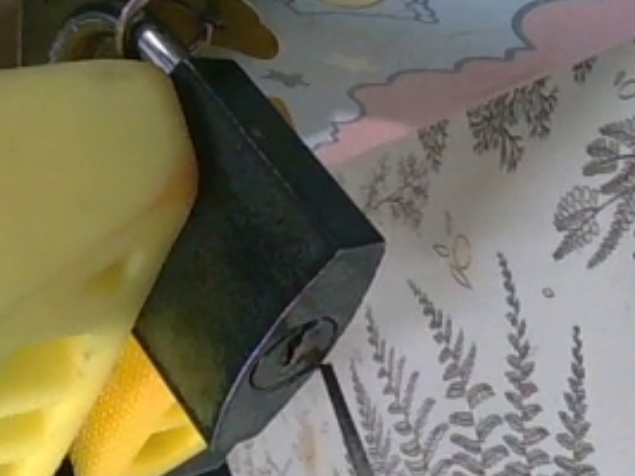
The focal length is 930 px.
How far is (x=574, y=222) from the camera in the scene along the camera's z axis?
0.152 metres

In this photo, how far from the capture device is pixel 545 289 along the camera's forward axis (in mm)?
161

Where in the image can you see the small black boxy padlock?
[248, 243]

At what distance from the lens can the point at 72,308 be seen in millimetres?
95

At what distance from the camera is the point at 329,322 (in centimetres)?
9.7

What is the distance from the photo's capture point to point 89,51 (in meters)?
0.109

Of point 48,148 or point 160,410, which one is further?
point 160,410

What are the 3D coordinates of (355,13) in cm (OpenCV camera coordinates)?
(0.5, -2.9, 12.5)

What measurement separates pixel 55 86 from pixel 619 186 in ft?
0.277

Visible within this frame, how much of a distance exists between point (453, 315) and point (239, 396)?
105 mm

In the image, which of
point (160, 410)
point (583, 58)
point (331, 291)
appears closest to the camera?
point (331, 291)

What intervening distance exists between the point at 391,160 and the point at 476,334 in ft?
0.187

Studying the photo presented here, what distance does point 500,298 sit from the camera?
0.577 ft

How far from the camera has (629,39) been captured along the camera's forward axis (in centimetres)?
13.6

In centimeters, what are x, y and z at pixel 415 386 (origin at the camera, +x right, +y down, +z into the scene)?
(2.3, 3.5, 21.6)

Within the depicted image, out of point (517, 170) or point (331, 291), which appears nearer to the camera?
point (331, 291)

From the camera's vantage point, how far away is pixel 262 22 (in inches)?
4.50

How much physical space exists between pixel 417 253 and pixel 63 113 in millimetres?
128
